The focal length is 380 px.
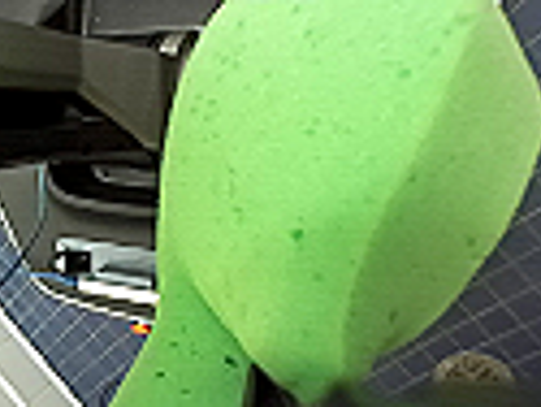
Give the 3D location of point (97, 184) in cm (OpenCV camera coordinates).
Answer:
(-22.1, -2.5, 46.0)

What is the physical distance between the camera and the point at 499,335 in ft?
2.30

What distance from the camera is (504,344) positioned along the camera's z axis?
2.320 ft

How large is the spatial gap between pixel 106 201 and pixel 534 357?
75.2cm

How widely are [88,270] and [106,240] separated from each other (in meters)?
0.05

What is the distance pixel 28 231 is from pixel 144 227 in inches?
7.13

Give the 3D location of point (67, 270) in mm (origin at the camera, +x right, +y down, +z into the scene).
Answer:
(-258, 85, 450)

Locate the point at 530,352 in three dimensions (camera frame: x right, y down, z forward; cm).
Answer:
(44.3, 25.8, 70.5)

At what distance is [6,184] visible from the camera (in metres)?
0.46

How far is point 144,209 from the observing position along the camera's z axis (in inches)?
15.32

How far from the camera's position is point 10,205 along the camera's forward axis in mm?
465

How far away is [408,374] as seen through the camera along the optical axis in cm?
75.6

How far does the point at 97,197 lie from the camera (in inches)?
16.34

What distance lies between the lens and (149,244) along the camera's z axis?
1.407 feet

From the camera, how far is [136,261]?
1.407 feet

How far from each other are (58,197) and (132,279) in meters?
0.13

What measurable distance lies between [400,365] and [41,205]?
691 mm
